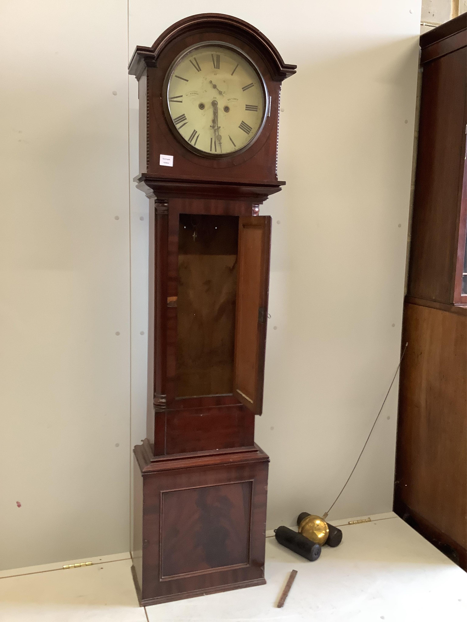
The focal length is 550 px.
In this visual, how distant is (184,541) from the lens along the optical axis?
188 cm

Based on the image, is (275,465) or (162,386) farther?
(275,465)

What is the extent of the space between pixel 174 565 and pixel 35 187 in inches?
54.2

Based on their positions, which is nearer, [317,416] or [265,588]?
[265,588]

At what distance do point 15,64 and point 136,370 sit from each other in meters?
1.12

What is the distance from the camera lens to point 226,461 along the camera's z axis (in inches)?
74.2

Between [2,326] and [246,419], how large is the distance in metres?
0.91

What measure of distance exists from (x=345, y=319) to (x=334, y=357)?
0.55 ft

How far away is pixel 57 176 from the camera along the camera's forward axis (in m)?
1.89

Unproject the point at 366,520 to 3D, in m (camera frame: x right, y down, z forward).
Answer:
(0.59, 0.93, 2.43)

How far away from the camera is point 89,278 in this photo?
6.45ft

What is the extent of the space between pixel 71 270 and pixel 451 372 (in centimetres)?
151

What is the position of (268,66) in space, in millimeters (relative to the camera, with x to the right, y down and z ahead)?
(108, -750, 1688)

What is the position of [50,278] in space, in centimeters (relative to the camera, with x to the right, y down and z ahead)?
(-64, -11, 193)

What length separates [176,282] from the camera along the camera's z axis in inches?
68.7

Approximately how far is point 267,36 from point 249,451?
1.53m

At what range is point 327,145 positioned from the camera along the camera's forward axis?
7.17 feet

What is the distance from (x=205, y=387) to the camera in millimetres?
1930

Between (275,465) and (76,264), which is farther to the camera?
(275,465)

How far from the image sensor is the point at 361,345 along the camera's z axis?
7.74 ft

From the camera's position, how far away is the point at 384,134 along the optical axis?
2.26m
